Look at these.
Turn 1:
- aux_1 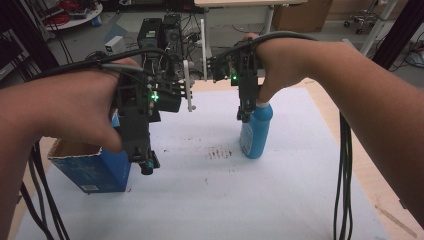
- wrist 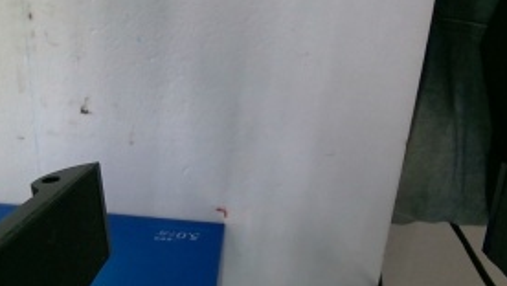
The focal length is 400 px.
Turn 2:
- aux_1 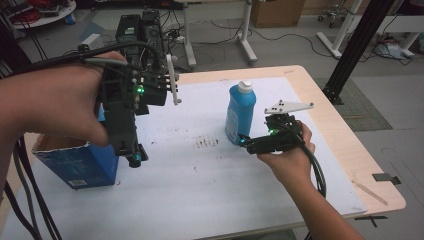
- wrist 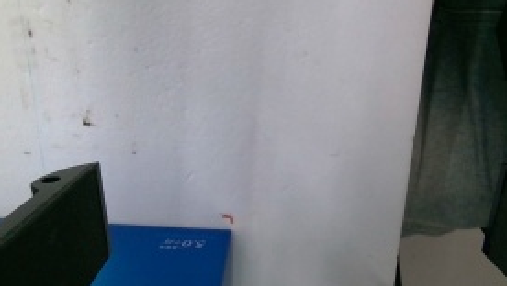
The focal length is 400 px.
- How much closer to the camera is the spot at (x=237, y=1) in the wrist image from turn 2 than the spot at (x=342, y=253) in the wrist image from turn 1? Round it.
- 6 centimeters
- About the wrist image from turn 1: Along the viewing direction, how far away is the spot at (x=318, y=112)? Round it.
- 32 centimeters
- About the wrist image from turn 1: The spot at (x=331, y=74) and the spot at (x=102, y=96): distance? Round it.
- 18 centimeters
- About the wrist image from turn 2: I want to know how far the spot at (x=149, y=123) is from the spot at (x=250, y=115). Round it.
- 8 centimeters
